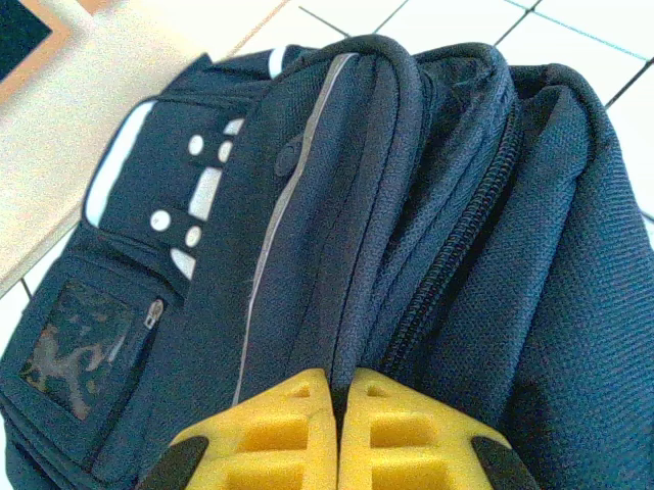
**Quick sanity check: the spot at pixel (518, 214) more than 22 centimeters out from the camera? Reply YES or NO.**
NO

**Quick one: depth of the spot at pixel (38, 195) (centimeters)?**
around 40.2 centimeters

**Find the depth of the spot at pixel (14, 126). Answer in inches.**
around 13.9 inches

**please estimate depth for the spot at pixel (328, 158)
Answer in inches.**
around 4.6 inches

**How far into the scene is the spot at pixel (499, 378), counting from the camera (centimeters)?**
around 8.5 centimeters

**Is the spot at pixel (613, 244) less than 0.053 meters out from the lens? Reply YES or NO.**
NO

